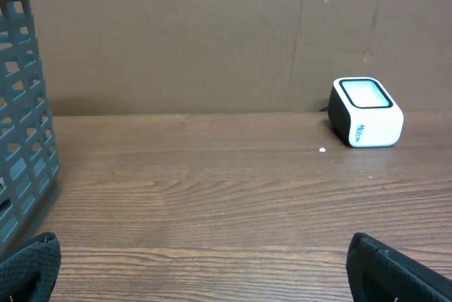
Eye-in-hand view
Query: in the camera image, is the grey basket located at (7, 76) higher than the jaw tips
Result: Yep.
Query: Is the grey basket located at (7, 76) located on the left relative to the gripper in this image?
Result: Yep.
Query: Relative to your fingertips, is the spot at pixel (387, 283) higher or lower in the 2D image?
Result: Lower.
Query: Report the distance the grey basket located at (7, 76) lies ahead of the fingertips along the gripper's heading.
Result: 191 millimeters.
